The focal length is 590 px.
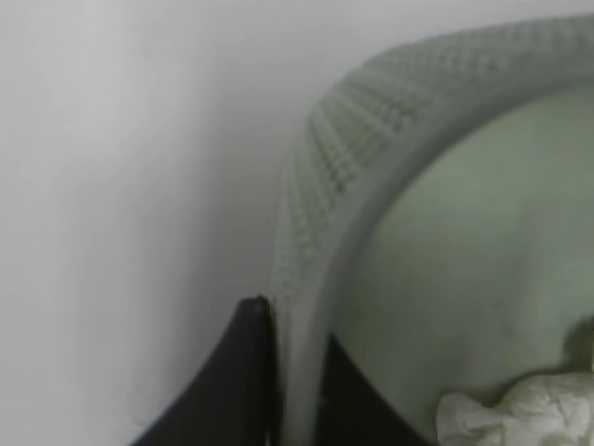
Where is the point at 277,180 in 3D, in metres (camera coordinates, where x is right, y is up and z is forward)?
(-0.008, 0.017, 0.236)

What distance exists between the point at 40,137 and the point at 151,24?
6.0 cm

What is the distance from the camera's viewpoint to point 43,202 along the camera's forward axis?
0.23m

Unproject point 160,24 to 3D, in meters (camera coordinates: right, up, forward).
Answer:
(-0.050, 0.073, 0.215)

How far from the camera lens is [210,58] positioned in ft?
0.72

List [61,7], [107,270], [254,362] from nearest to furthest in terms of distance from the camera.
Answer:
[254,362] < [61,7] < [107,270]

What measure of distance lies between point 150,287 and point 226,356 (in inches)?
6.20

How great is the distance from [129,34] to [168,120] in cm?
3.4

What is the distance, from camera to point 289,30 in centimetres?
22.1

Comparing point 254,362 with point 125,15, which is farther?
point 125,15

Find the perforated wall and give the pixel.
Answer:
(324, 195)

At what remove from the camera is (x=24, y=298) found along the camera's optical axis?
0.782 ft

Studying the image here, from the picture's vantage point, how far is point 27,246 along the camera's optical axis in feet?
0.76

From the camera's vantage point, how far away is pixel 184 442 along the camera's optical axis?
0.07 meters

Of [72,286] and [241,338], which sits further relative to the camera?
[72,286]

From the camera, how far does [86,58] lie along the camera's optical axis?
0.22 metres

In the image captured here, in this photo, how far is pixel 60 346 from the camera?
0.806 ft

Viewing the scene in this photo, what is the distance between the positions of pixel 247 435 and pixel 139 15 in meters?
0.18
